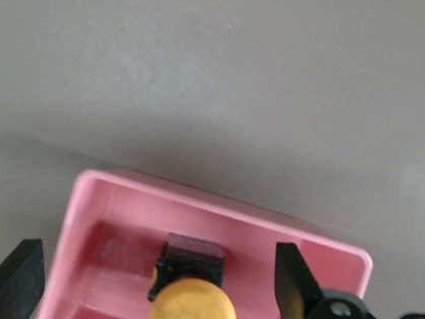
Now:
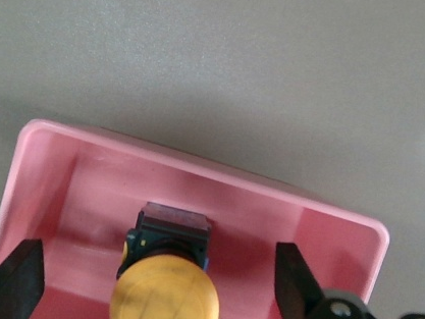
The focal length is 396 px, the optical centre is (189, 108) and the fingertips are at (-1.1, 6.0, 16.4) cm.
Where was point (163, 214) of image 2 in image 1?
[184, 244]
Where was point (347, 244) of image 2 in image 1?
[338, 269]
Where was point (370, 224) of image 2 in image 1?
[357, 252]
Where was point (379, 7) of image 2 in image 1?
[364, 65]
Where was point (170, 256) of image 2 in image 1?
[194, 279]
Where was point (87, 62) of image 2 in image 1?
[118, 113]
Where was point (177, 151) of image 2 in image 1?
[196, 189]
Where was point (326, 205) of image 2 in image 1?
[321, 237]
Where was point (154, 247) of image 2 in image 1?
[180, 272]
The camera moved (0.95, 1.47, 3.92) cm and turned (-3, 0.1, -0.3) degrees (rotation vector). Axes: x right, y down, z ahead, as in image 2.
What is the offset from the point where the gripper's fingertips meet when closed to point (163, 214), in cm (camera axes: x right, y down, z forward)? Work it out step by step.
In image 1: (184, 244)
Lens distortion: small
Without the rotation = (184, 244) rotated by (3, -0.1, 0.3) degrees = (183, 221)
Parallax in x = 183 - 163 = 20 px
Pixels from centre = 183 - 189 = -6 px
Depth = (focal length × move right - pixels from centre × move ahead) / parallax = (396 × 0.95 - (-6) × 3.92) / 20 = (376.2 - (-23.52)) / 20 = 399.72 / 20 = 20.0 cm
Right of the camera = (x - centre x) × depth / focal length = (163 - 189) × 20.0 / 396 = -1.3 cm
Down from the camera = (y - centre y) × depth / focal length = (214 - 108) × 20.0 / 396 = 5.4 cm
From the fingertips = (right, down, depth) - fingertips = (-1.3, 5.4, 20.0) - (-1.1, 6.0, 16.4) = (-0.2, -0.6, 3.6) cm
Between the fingers? no
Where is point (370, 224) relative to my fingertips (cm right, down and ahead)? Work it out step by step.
In image 1: (357, 252)
Lens distortion: small
Without the rotation = (357, 252) rotated by (3, -0.1, 0.3) degrees = (353, 230)
Parallax in x = 353 - 370 = -17 px
Pixels from centre = 353 - 189 = 164 px
Depth = (focal length × move right - pixels from centre × move ahead) / parallax = (396 × 0.95 - 164 × 3.92) / (-17) = (376.2 - 642.88) / (-17) = -266.68 / (-17) = 15.7 cm
Right of the camera ≈ 7.3 cm
Down from the camera ≈ 4.7 cm
From the fingertips = (right, down, depth) - fingertips = (7.3, 4.7, 15.7) - (-1.1, 6.0, 16.4) = (8.4, -1.3, -0.7) cm
Between the fingers? no
